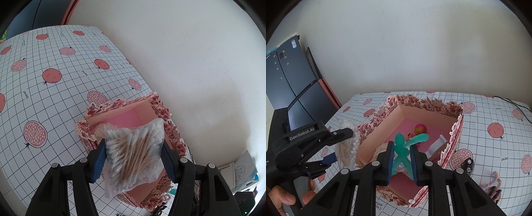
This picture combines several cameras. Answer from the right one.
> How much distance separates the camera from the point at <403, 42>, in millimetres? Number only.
409
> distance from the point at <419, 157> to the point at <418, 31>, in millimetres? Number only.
499
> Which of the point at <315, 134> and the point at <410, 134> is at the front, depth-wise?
point at <315, 134>
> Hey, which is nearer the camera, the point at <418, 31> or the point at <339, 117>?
point at <418, 31>
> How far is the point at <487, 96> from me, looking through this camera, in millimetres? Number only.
331
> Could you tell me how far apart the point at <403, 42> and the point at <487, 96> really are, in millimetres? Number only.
474
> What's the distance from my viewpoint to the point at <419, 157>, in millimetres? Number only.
86
